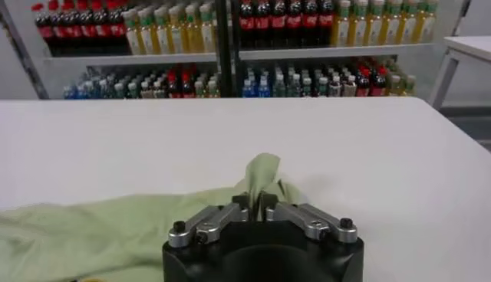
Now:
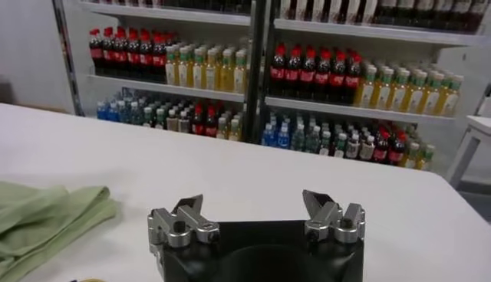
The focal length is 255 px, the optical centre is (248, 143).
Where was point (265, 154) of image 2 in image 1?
[243, 106]
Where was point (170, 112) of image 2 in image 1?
[143, 84]
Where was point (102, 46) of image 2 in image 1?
[50, 22]
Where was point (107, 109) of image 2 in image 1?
[76, 93]
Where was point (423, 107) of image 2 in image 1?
[400, 36]
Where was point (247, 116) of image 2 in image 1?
[223, 76]
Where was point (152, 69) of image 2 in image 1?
[112, 40]
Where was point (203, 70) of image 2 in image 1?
[168, 32]
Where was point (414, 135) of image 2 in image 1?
[394, 67]
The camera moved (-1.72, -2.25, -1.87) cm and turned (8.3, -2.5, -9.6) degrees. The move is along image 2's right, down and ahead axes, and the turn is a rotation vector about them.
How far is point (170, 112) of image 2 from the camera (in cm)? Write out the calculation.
In image 1: (143, 84)
Lens distortion: small
Without the rotation = (143, 84) rotated by (-8.3, 2.5, 9.6) degrees = (166, 107)
Shift in y = 107 − 112 = -5 px, too small to triangulate
Depth ≈ 141.6 cm
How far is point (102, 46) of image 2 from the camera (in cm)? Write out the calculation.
In image 1: (50, 22)
Lens distortion: small
Without the rotation = (50, 22) rotated by (-8.3, 2.5, 9.6) degrees = (96, 40)
Shift in x = 96 − 102 = -6 px, too small to triangulate
Depth ≈ 135.4 cm
